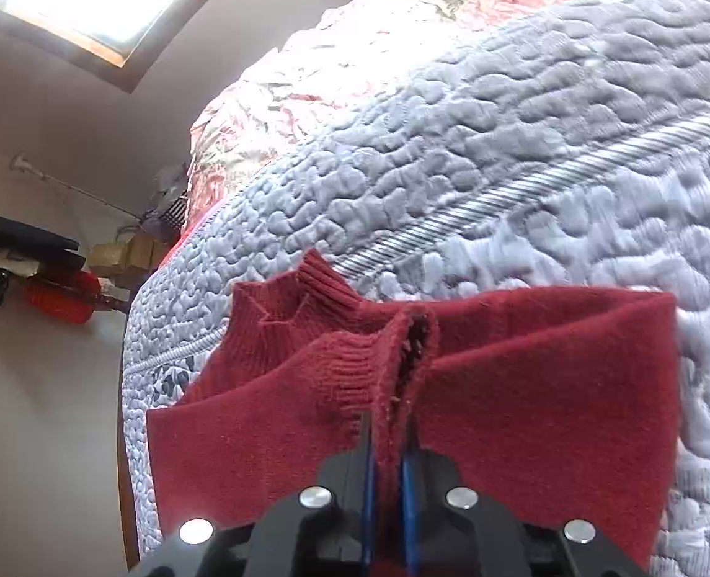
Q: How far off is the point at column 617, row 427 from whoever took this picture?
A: 4.7 inches
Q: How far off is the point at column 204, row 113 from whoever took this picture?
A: 47.0 inches
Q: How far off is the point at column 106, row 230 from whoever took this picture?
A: 86.3 inches
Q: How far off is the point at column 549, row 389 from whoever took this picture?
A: 5.6 inches
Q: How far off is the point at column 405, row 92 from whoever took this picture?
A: 9.3 inches
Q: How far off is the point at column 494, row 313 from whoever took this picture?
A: 6.7 inches
